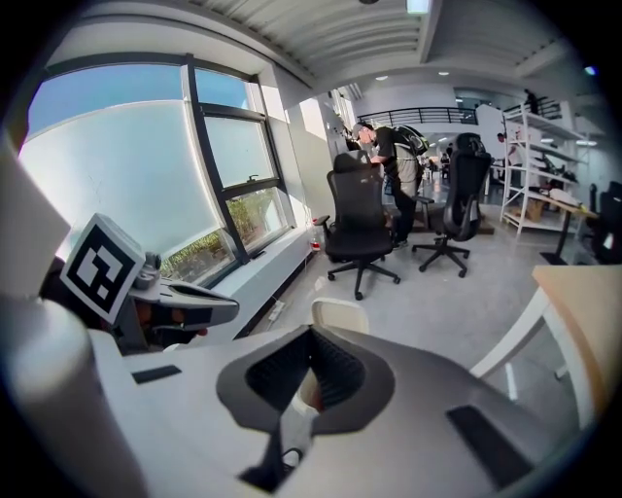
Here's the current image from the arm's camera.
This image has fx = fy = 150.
**Question:** Out of the spot at column 370, row 286 and the spot at column 207, row 308, which one is the farther away?
**Answer:** The spot at column 370, row 286.

**Question:** Tell me the distance from the viewpoint to the spot at column 190, row 188.
**Answer:** 90.8 centimetres.

**Question:** Distance of the spot at column 346, row 300 from the lens?
**Answer:** 116.9 centimetres.

**Question:** Camera distance of the spot at column 220, row 267?
**Answer:** 122.5 centimetres.

